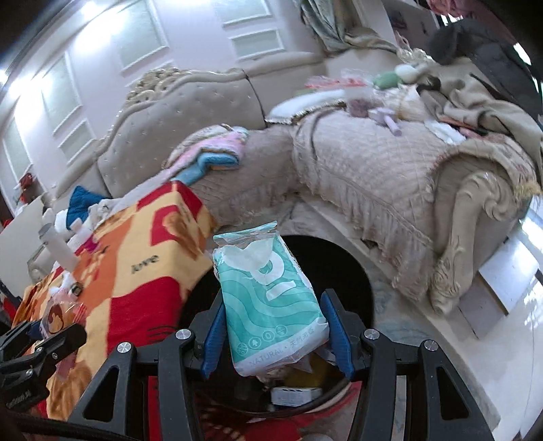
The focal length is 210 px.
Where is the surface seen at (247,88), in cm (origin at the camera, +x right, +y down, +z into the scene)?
(-20.6, -124.0, 136.3)

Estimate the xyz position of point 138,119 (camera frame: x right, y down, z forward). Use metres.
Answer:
(-1.062, -0.966, 1.199)

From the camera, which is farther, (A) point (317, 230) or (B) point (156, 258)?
(A) point (317, 230)

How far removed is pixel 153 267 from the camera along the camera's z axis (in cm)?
26.8

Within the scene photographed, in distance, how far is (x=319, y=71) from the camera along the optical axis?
139.2 centimetres

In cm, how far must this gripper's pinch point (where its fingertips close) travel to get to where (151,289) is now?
19.2

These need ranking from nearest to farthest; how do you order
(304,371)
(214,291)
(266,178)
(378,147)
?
1. (214,291)
2. (304,371)
3. (378,147)
4. (266,178)

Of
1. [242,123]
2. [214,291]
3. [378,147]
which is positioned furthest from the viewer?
[242,123]

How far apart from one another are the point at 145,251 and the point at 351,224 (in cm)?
86.0

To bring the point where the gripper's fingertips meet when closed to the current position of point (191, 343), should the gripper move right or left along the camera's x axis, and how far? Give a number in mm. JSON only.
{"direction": "left", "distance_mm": 34}

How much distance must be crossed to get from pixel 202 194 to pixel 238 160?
10.41 inches

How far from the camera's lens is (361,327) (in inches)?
3.23

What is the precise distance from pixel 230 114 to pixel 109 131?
112.7cm

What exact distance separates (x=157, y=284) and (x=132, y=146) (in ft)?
5.338

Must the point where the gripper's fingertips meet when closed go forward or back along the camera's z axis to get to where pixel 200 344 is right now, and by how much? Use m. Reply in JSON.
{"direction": "back", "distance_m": 0.057}

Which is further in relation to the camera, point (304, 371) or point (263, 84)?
point (263, 84)

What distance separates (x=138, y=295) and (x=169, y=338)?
211mm

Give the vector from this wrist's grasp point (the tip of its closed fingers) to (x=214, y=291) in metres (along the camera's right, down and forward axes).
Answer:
(-0.075, 0.028, 0.126)

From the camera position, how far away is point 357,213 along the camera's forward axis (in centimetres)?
76.7

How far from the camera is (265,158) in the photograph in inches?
42.17

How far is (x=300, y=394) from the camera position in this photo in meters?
0.238

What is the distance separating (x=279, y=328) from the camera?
96 millimetres

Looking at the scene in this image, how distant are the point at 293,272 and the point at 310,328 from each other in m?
0.034

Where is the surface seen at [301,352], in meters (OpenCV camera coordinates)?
(0.014, 0.054, 0.091)

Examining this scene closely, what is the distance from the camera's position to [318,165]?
955 mm

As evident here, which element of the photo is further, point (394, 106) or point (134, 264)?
point (394, 106)

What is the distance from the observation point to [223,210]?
3.732 feet
